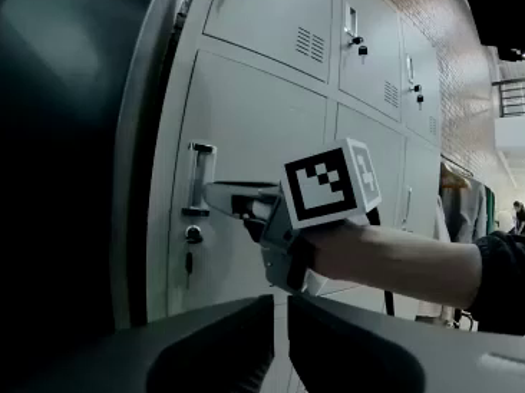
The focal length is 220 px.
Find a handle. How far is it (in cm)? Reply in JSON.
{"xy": [200, 164], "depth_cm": 30.7}
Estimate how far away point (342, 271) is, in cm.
21.7
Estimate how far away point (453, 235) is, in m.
1.167
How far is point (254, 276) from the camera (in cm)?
36.4
